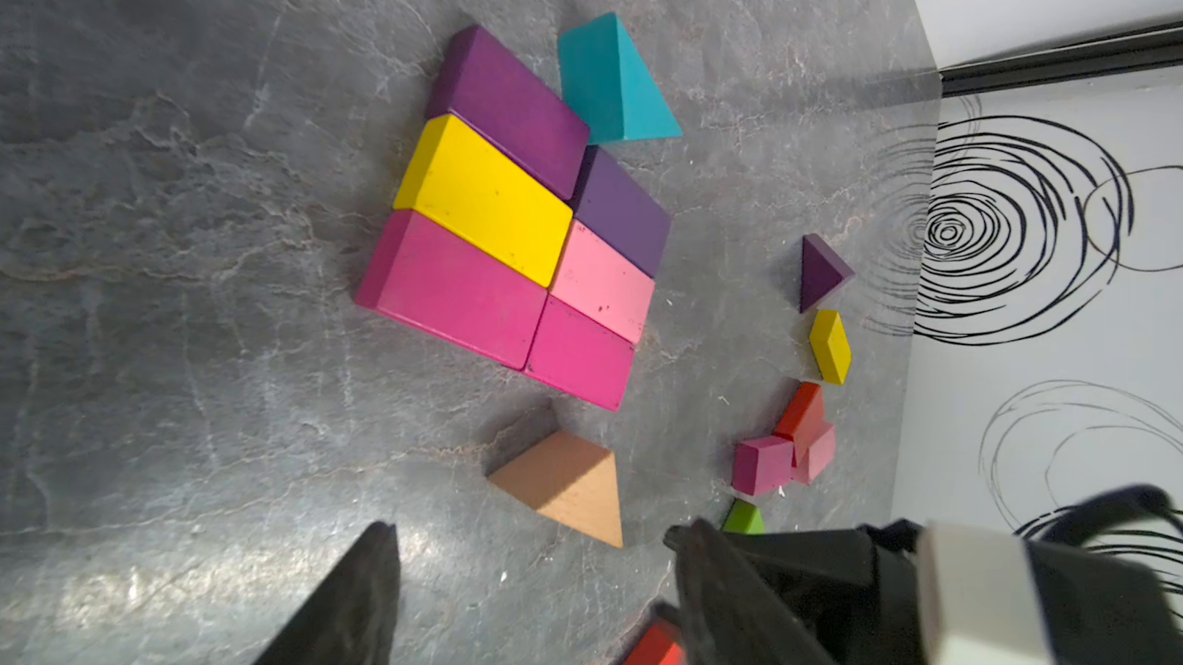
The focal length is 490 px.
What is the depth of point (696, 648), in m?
0.084
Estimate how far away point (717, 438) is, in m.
0.305
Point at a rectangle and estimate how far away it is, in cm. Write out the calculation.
Pixel: (485, 198)
Edges: (468, 242), (511, 161)
Apparent size = sqrt((511 - 468)^2 + (242 - 161)^2) = 92 px
Physical size ≈ 3.0 cm
Depth = focal length * physical size / apparent size = 490 * 3.0 / 92 = 16.0 cm
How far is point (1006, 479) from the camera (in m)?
0.622
